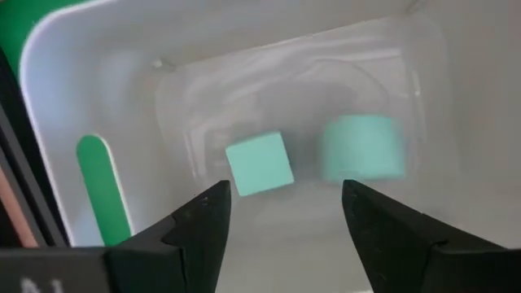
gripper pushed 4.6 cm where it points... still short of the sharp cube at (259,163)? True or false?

False

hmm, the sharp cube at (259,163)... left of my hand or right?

Left

